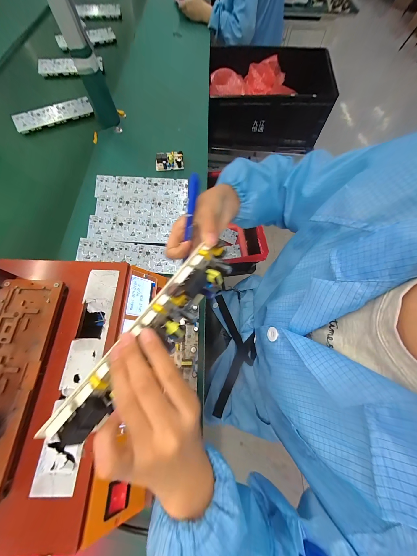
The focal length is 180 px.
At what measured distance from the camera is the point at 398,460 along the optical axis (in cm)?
13.3

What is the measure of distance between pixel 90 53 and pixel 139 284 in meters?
0.607

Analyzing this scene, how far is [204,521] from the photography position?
16.0 centimetres

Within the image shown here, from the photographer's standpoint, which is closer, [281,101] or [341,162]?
[341,162]

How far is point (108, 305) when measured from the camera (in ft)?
1.007

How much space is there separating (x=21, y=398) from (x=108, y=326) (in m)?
0.127

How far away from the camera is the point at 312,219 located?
26.6 cm

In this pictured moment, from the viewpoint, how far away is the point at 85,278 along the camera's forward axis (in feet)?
1.059

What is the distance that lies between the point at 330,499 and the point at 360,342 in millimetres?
150

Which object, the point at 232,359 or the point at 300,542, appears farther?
the point at 232,359

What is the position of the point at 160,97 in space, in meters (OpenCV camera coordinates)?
(-0.290, -1.090, 1.108)

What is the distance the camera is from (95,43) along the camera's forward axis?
780 millimetres

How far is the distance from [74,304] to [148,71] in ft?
4.533

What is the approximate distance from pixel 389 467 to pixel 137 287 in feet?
1.164

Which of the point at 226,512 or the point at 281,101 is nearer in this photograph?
the point at 226,512

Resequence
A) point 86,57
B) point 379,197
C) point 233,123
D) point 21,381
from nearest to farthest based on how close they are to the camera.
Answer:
point 379,197 < point 21,381 < point 86,57 < point 233,123

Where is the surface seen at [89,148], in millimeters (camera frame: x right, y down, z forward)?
(-375, -408, 581)

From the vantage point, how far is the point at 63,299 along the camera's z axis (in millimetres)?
304

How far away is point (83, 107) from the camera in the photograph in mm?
603

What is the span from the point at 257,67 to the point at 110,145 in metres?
0.787

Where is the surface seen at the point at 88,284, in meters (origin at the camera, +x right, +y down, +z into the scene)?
(-0.205, 0.012, 0.315)

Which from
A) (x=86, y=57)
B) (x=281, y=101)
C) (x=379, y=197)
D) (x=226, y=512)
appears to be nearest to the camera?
(x=226, y=512)

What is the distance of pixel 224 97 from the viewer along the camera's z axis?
757 mm
